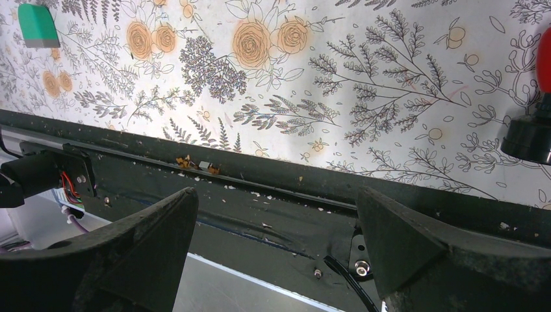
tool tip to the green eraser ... 41.9 cm
